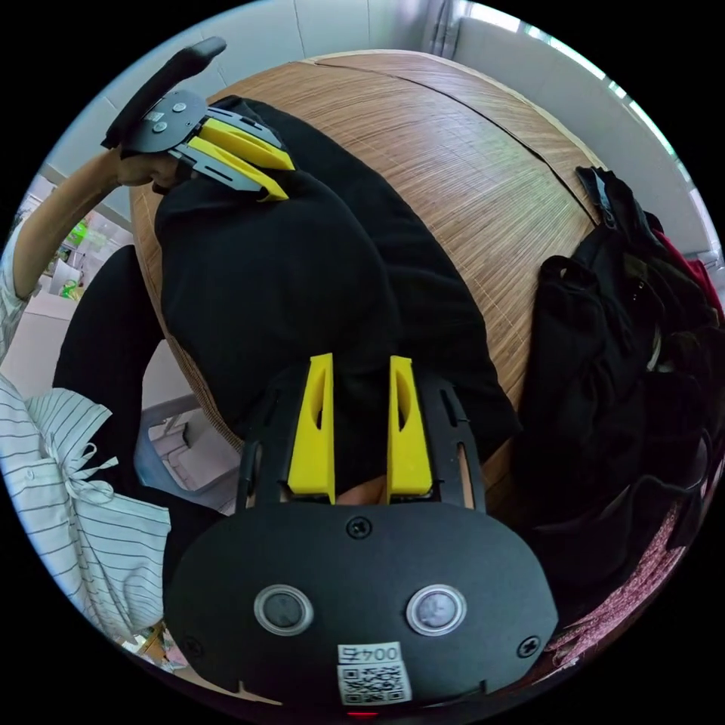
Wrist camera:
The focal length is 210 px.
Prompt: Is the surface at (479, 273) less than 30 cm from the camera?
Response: Yep.

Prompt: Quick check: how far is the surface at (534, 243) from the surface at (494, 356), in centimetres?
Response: 19.1 cm.

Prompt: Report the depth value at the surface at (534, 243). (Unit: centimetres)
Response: 20.7 cm.

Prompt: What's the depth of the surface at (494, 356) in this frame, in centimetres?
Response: 20.3 cm.

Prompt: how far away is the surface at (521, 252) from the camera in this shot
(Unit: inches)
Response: 8.1 in.

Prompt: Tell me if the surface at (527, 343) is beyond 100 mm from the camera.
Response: Yep.

